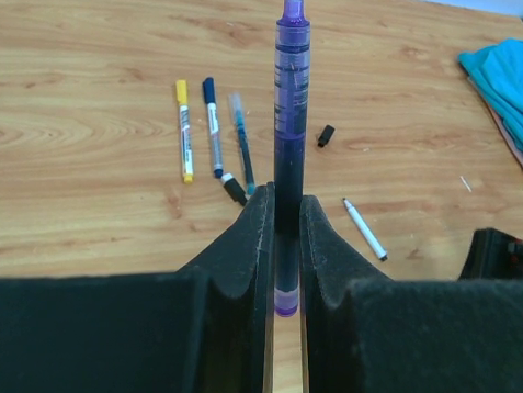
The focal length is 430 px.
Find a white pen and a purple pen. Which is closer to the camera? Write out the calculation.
White pen: at (363, 228), depth ≈ 49.9 cm
Purple pen: at (286, 99), depth ≈ 11.6 cm
Compare the depths: 11.6 < 49.9
Closer: purple pen
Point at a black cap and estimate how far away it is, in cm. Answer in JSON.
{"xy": [325, 137], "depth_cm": 55.2}
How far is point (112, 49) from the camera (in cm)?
53.4
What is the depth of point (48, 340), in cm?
3.2
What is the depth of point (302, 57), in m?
0.110
